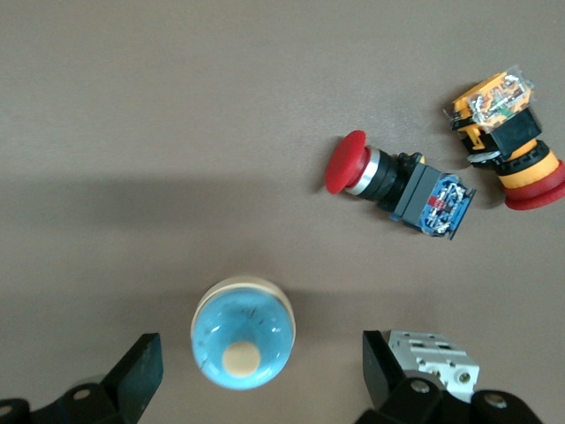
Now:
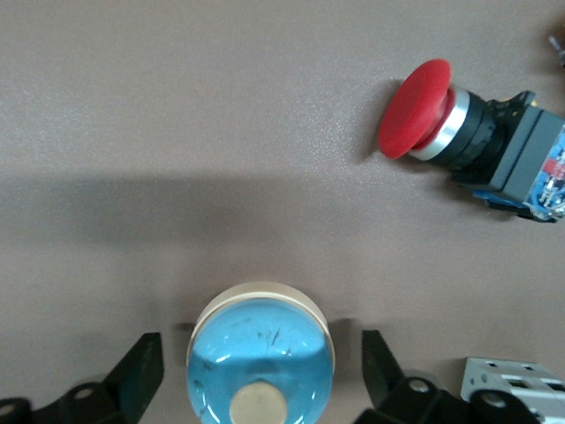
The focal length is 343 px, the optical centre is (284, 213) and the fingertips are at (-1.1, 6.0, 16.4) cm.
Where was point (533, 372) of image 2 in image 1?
[433, 339]
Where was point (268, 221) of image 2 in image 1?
[249, 233]
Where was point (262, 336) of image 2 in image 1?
[243, 313]
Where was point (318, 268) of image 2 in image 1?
[284, 266]
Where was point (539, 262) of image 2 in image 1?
[439, 264]
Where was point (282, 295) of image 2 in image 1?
[259, 285]
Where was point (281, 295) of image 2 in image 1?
[258, 286]
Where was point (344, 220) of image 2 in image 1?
[303, 233]
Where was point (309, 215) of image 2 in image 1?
[278, 230]
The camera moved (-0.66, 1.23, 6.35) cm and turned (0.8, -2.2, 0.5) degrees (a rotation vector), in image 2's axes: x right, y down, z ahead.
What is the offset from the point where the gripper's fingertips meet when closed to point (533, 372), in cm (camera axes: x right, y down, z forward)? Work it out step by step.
Same point in image 1: (433, 339)
Lens distortion: small
Corrected for the turn = (433, 339) rotated by (-0.8, 2.2, -0.5) degrees = (451, 345)
Disparity in x = 451 − 533 = -82 px
Pixels from centre = 451 − 284 = 167 px
Depth = (focal length × move right − pixels from centre × move ahead) / disparity = (343 × (-0.66) − 167 × 6.35) / (-82) = (-226.38 − 1060.45) / (-82) = -1286.83 / (-82) = 15.7 cm
Right of the camera ≈ 11.6 cm
Down from the camera ≈ 7.4 cm
Offset = (right, down, depth) − fingertips = (11.6, 7.4, 15.7) − (-1.1, 6.0, 16.4) = (12.7, 1.4, -0.7) cm
Between the fingers? no
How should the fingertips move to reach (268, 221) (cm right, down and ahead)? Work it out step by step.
Same point in image 1: (249, 233)
Lens distortion: small
Corrected for the turn = (249, 233) rotated by (-0.8, 2.2, -0.5) degrees = (262, 238)
Disparity in y = 238 − 221 = 17 px
Pixels from centre = 238 − 213 = 25 px
Depth = (focal length × move down − pixels from centre × move ahead) / disparity = (343 × 1.23 − 25 × 6.35) / 17 = (421.89 − 158.75) / 17 = 263.14 / 17 = 15.5 cm
Right of the camera = (x − centre x) × depth / focal length = (268 − 284) × 15.5 / 343 = -0.7 cm
Down from the camera = (y − centre y) × depth / focal length = (221 − 213) × 15.5 / 343 = 0.4 cm
Offset = (right, down, depth) − fingertips = (-0.7, 0.4, 15.5) − (-1.1, 6.0, 16.4) = (0.4, -5.6, -0.9) cm
Between the fingers? no
